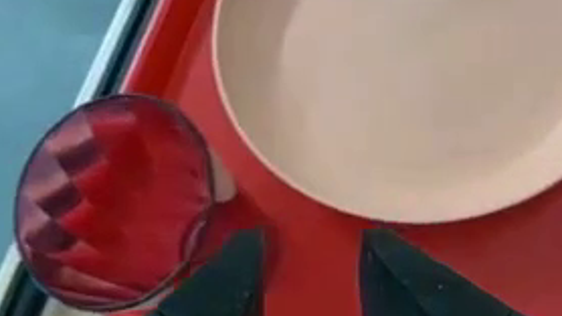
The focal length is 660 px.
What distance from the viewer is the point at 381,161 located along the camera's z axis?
1.300 feet

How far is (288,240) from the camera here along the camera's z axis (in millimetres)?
405

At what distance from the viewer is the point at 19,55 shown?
1572 mm

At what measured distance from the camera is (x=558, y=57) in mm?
389

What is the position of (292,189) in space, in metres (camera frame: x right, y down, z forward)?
(0.007, 0.020, 0.413)

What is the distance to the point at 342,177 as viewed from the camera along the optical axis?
39.1 centimetres

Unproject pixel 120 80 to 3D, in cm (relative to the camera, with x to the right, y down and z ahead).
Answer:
(-11.1, -5.4, 44.9)

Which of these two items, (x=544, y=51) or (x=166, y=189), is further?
(x=544, y=51)

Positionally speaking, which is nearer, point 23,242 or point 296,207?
point 23,242

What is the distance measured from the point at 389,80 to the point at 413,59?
0.065ft

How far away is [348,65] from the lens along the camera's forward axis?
42.1 cm

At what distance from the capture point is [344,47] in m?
0.42

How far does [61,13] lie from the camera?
1575 millimetres

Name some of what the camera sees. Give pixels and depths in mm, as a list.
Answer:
- cup (116, 203): 295 mm

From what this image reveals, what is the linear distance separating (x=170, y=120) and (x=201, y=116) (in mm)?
167

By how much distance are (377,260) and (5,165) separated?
5.067 feet

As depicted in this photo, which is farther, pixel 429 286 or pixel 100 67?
pixel 100 67

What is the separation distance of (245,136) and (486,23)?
165 millimetres
